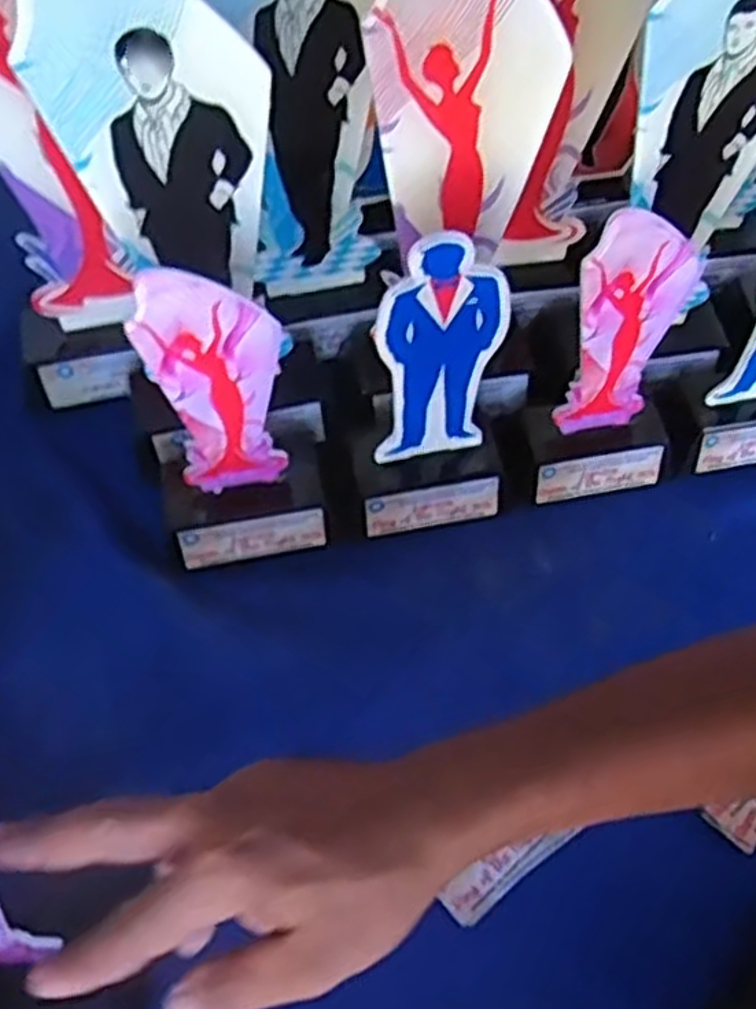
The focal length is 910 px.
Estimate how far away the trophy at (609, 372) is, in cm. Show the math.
Edges: (639, 210), (579, 499)
Real size ~ 16.5 cm
Apparent size = sqrt((639 - 579)**2 + (499 - 210)**2) = 295 px
Depth = focal length * real size / apparent size = 910 * 16.5 / 295 = 50.9 cm
